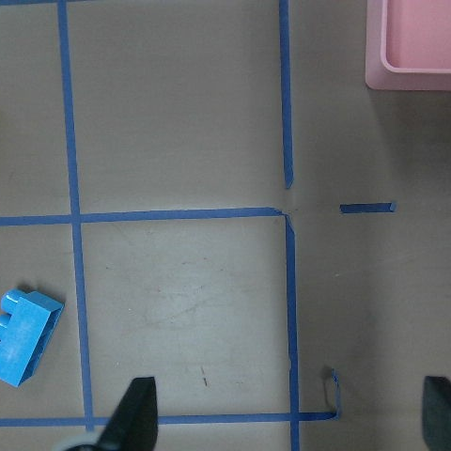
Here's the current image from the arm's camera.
(1) Report fingertip-to-blue block range. (Unit: centimeters) Round it. Answer in a sentence.
Solution: Distance from the claw tips to the blue block is estimated at 41 cm.
